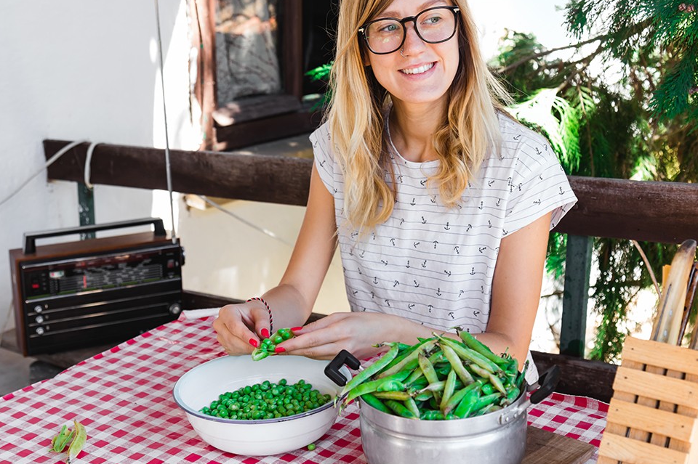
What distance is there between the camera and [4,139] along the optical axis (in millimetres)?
2669

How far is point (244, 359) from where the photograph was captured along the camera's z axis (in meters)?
1.47

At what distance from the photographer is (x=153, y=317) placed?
2.35 m

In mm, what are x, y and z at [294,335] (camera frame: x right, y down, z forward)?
(-91, 172, 1382)

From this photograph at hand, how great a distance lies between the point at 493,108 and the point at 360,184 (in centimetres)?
32

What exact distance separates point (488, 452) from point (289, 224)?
127 inches

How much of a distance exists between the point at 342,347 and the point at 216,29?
248 cm

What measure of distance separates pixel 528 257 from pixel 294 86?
2557 mm

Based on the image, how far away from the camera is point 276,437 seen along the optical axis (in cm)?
121

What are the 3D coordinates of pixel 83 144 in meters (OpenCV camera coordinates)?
(-0.89, -0.29, 2.77)

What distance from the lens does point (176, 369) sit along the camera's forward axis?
163 centimetres

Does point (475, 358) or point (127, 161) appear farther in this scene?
point (127, 161)

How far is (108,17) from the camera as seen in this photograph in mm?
2988

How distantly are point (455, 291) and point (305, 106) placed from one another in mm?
2506

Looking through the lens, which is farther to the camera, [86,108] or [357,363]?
[86,108]

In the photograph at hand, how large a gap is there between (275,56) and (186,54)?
62 cm

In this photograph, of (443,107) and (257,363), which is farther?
(443,107)

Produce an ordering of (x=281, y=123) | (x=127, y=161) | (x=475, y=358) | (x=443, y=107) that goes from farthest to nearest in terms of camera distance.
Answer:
(x=281, y=123), (x=127, y=161), (x=443, y=107), (x=475, y=358)

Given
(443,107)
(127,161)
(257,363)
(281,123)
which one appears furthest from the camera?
(281,123)

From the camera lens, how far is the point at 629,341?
0.94 m

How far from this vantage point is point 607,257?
281 cm

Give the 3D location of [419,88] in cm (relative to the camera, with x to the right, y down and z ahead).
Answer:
(14, -28, 161)

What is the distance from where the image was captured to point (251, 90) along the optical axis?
12.5ft
